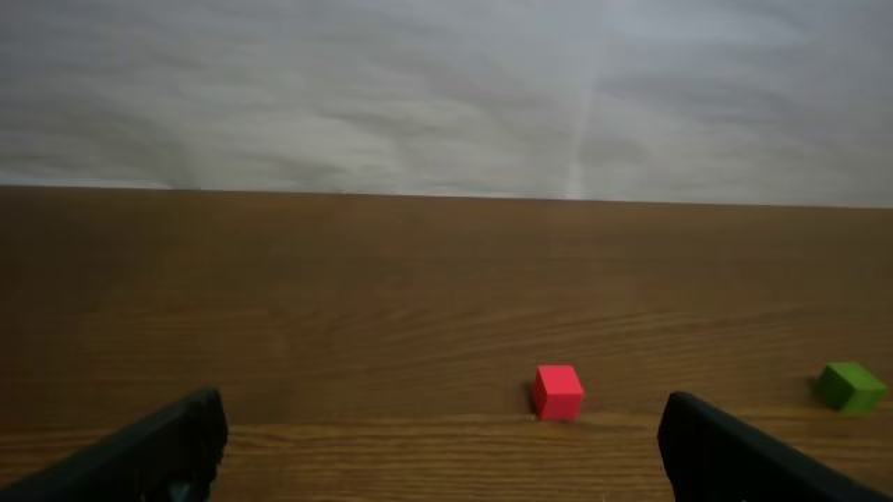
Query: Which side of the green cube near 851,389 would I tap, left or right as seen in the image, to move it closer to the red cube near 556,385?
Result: Right.
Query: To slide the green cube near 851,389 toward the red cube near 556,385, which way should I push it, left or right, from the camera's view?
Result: Left.
